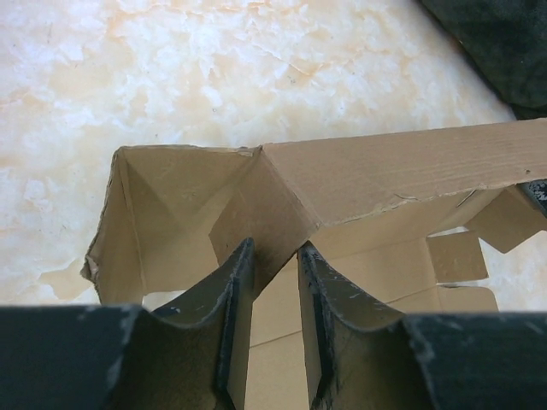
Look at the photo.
Q: For this image, determine the depth of pixel (42, 62). Reply in plain English.
A: The depth is 11.4 inches.
Q: Of pixel (349, 100) and pixel (491, 156), which has the smaller depth? Reply in plain English.
A: Pixel (491, 156) is the nearer one.
Q: I'm checking: pixel (97, 151) further than 30 inches from the camera? Yes or no?
A: no
Q: Report the depth value at pixel (359, 48). Reply in plain English.
A: It's about 16.6 inches away.
Q: I want to know how far pixel (433, 123) is from the camera. Reply in plain English.
A: 17.6 inches or so.
Q: distance camera pixel (76, 160)
Reply in plain English.
A: 11.2 inches from the camera.
